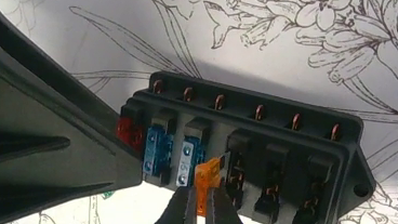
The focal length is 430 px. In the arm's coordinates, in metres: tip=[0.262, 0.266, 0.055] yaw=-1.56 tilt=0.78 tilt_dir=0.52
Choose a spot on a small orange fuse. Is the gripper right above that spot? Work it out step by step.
Small orange fuse: at (206, 174)
Going straight down, the gripper lands at: (240, 165)
Error right in the picture ~ 0.007 m (measured in the arm's xy plane; from this camera angle, the point appears left of the landing spot)
Error up in the picture ~ 0.009 m (measured in the arm's xy plane; from this camera angle, the point appears below the landing spot)
Picture right, in the arm's axes = (cos(yaw), sin(yaw)) = (cos(-1.56), sin(-1.56)) = (0.011, -1.000)
Picture up, in the arm's axes = (-sin(yaw), cos(yaw)) = (1.000, 0.011)
Move = error right * picture right + error up * picture up = 0.007 * (0.011, -1.000) + 0.009 * (1.000, 0.011) = (0.009, -0.007) m
Goal = tip + move = (0.262, 0.266) + (0.009, -0.007) = (0.271, 0.259) m
Length of the move = sqrt(0.009**2 + (-0.007)**2) = 0.011 m
Lined up (within 0.02 m)? 0.011 < 0.02, so yes
